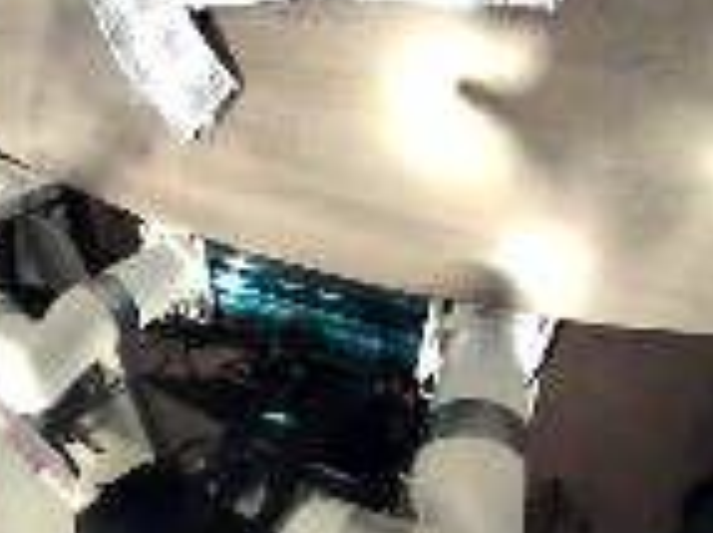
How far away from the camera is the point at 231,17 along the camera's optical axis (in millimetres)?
266

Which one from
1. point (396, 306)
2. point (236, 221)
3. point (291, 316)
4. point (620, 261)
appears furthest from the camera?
point (291, 316)

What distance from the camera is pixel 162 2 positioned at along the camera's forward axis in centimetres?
25.3

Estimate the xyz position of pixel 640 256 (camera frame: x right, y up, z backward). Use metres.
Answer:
(0.225, -0.002, -0.264)

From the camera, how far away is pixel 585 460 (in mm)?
1432

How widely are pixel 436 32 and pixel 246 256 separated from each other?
0.373 meters

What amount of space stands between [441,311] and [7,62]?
75.5 centimetres

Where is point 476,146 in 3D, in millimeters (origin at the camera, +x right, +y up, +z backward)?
(90, 85, -265)

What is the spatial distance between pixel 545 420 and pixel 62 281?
1.985 meters

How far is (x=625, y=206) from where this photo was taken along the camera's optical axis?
0.249 meters

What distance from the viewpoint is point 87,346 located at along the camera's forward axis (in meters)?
0.382

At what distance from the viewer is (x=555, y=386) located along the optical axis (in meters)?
1.297

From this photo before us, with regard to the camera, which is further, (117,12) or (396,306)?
(396,306)

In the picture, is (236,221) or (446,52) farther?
(236,221)

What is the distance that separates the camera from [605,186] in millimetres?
248

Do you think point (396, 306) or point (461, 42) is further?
point (396, 306)

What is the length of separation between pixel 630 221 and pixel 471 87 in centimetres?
15.9

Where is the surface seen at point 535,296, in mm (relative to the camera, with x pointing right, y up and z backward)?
(150, -29, -308)

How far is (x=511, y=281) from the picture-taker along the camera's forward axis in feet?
1.013

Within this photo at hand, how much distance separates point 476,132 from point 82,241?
7.399 ft

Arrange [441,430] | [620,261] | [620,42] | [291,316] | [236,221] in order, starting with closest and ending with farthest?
[620,42], [620,261], [441,430], [236,221], [291,316]

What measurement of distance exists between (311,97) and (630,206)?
26.4 cm

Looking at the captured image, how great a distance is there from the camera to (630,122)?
22.0 cm
